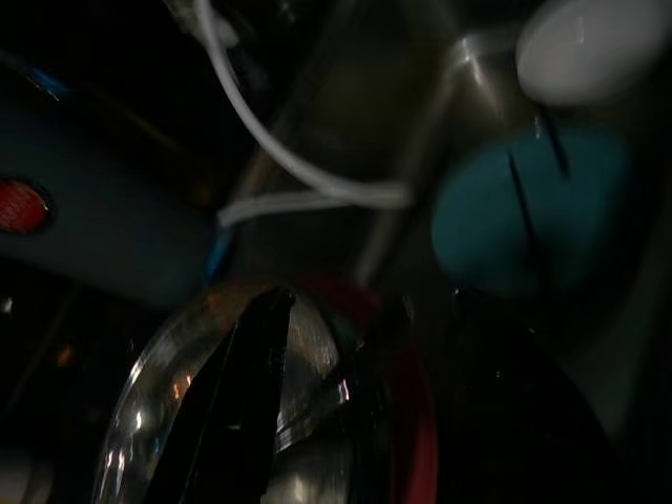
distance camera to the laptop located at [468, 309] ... not found
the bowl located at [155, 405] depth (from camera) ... 210 millimeters
